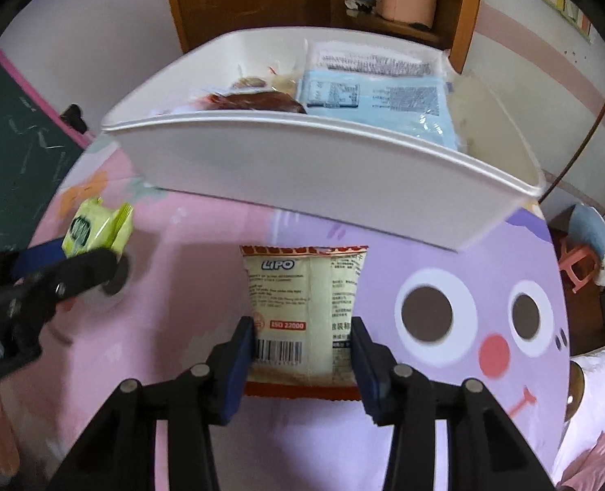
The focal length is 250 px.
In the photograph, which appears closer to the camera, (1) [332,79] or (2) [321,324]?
(2) [321,324]

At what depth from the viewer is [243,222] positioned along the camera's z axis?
183 mm

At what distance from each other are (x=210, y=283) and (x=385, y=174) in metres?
0.128

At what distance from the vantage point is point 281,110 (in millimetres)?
152

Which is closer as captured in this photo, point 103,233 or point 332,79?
point 103,233

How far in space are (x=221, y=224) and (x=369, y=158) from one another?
0.119m

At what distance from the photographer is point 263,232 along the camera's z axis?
178 millimetres

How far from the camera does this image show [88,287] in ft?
0.280

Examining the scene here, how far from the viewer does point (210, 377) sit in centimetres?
7.0

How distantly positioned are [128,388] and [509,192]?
0.184 metres

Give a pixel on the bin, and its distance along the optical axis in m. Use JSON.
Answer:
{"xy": [341, 173], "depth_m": 0.131}

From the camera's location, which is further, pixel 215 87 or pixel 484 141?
pixel 215 87

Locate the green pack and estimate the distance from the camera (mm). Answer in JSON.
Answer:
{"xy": [96, 230], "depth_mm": 93}

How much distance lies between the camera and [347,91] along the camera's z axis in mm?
179

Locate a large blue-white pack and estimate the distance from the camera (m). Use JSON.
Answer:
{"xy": [373, 92], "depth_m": 0.174}

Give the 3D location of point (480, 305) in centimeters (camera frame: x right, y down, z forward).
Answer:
(13.0, 4.2, 14.4)

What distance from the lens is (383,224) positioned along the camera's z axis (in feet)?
0.532

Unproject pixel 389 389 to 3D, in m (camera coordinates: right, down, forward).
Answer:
(0.028, 0.046, 0.067)

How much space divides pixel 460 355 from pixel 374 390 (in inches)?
4.16

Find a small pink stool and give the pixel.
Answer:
[581,267]

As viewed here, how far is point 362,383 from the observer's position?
3.11 inches
